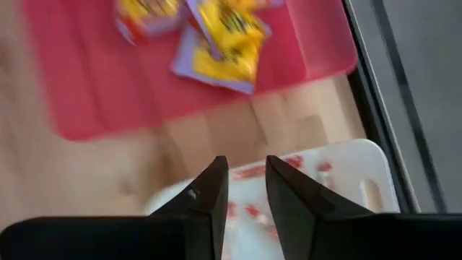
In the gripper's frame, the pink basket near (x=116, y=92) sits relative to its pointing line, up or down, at 0.8 cm up.
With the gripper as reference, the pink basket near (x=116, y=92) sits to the left.
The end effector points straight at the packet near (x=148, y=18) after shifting 8.7 cm left and 7.5 cm up.
